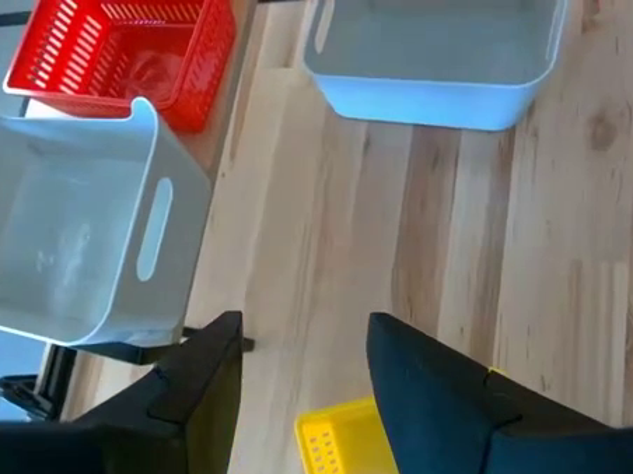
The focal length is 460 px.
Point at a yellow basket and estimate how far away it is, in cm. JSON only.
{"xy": [342, 438], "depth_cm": 38.3}
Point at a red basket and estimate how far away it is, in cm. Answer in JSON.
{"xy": [108, 51], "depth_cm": 39.1}
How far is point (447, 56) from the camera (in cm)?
43.4
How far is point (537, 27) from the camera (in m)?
0.41
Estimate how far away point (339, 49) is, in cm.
45.7
